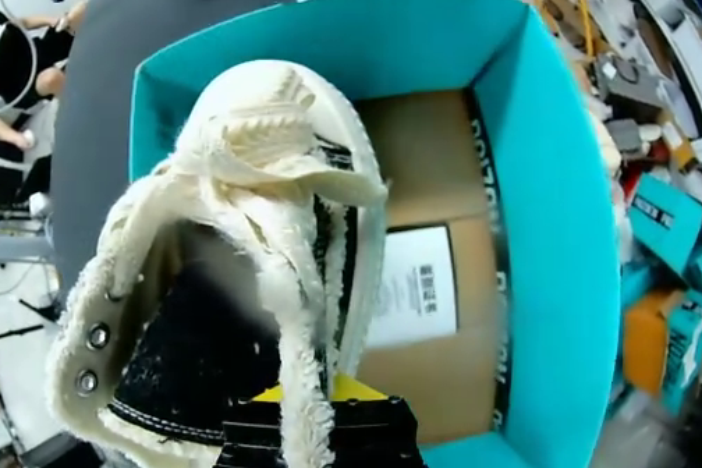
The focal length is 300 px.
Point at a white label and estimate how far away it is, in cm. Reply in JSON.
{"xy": [415, 291], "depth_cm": 27.6}
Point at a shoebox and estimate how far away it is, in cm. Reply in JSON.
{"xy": [468, 103], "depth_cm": 24.3}
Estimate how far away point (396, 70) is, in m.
0.213
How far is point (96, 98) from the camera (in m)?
0.319
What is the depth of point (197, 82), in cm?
18.3
